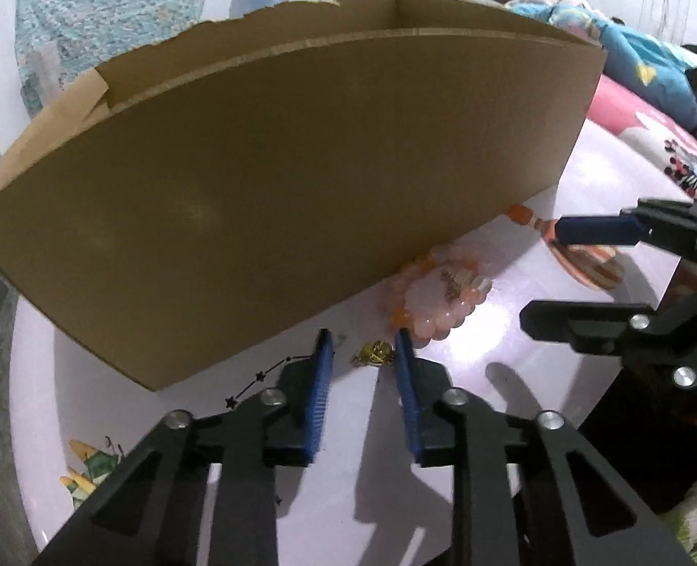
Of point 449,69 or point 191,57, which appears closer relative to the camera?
point 449,69

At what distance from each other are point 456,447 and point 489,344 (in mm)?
75

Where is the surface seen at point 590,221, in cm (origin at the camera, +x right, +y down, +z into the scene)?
(13.5, -3.2, 13.7)

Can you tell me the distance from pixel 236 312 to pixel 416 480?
0.300ft

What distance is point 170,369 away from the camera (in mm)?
114

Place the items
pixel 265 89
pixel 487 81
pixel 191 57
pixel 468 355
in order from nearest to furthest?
pixel 265 89 → pixel 487 81 → pixel 468 355 → pixel 191 57

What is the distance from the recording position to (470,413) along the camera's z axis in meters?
0.071

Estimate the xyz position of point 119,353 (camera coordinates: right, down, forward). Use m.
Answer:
(-0.084, 0.027, 0.092)

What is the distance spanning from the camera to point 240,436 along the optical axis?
0.065m

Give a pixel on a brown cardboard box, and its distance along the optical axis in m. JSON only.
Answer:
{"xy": [280, 191], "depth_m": 0.081}

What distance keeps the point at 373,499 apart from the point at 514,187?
0.170 m

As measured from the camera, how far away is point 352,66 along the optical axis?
2.37 inches

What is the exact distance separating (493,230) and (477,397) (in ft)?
0.395

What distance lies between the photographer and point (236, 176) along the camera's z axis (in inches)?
2.76

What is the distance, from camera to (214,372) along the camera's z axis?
0.419ft

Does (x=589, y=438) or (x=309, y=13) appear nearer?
(x=589, y=438)

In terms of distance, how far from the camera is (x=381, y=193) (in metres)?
0.103

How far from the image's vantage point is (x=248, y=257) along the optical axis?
0.093 meters
